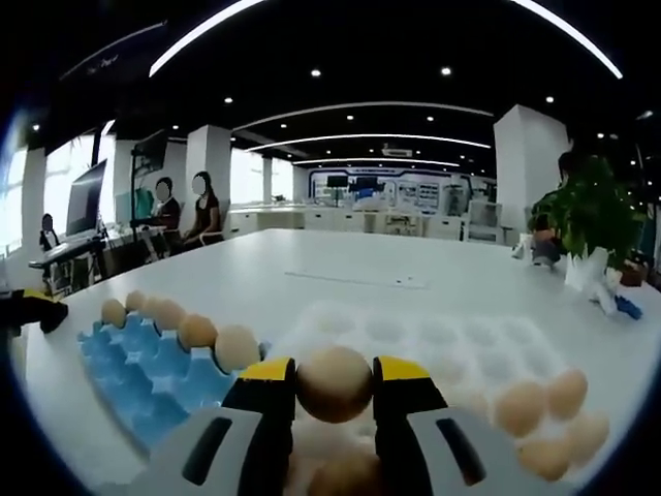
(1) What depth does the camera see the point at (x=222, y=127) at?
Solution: The estimated depth of the point at (x=222, y=127) from the camera is 3.81 m.
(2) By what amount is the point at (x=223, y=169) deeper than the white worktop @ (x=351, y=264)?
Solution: How much farther the point at (x=223, y=169) is than the white worktop @ (x=351, y=264) from the camera: 3.68 m.
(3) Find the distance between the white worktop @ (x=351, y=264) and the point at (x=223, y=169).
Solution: The white worktop @ (x=351, y=264) and the point at (x=223, y=169) sit about 4.90 m from each other.
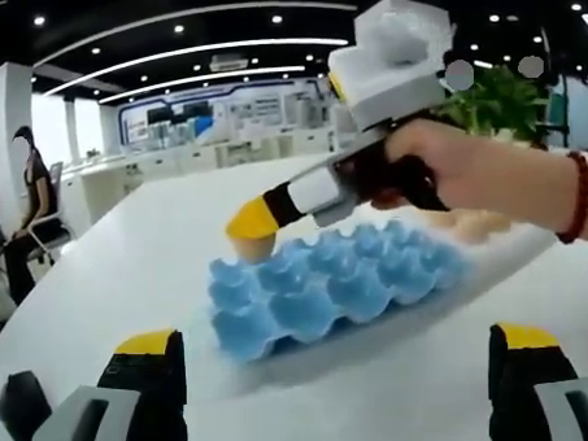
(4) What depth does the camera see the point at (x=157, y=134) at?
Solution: The estimated depth of the point at (x=157, y=134) from the camera is 5.46 m.
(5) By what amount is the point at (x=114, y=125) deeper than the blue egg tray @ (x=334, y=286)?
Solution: How much farther the point at (x=114, y=125) is than the blue egg tray @ (x=334, y=286) from the camera: 5.34 m.
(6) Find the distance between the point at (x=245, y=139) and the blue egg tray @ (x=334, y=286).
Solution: The point at (x=245, y=139) and the blue egg tray @ (x=334, y=286) sit about 3.03 m from each other.
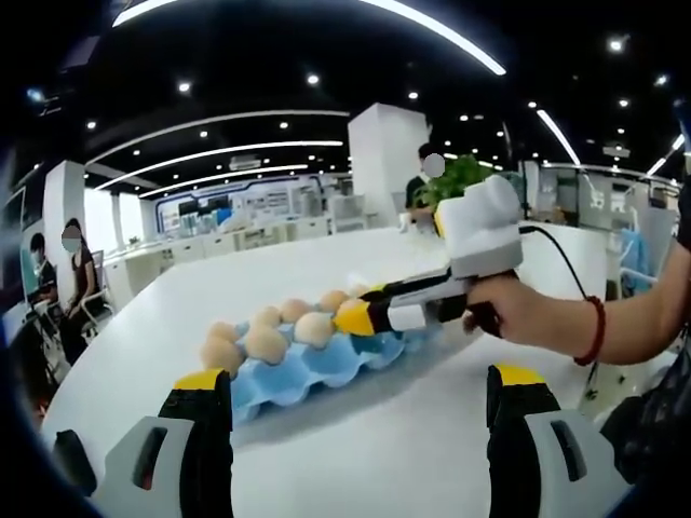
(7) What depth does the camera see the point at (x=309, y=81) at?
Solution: The estimated depth of the point at (x=309, y=81) from the camera is 2.49 m.
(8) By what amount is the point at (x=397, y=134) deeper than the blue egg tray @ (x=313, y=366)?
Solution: How much farther the point at (x=397, y=134) is than the blue egg tray @ (x=313, y=366) from the camera: 3.14 m.
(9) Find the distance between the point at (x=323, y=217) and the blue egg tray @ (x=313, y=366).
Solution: The point at (x=323, y=217) and the blue egg tray @ (x=313, y=366) sit about 2.89 m from each other.
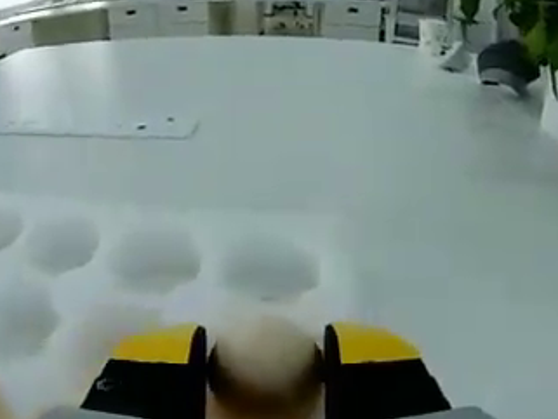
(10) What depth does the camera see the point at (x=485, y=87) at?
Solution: The estimated depth of the point at (x=485, y=87) from the camera is 0.56 m.
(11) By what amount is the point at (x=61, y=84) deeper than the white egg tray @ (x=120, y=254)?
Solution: How much farther the point at (x=61, y=84) is than the white egg tray @ (x=120, y=254) from the camera: 0.35 m.
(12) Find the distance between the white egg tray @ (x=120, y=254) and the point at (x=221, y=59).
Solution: The white egg tray @ (x=120, y=254) and the point at (x=221, y=59) sit about 0.54 m from each other.
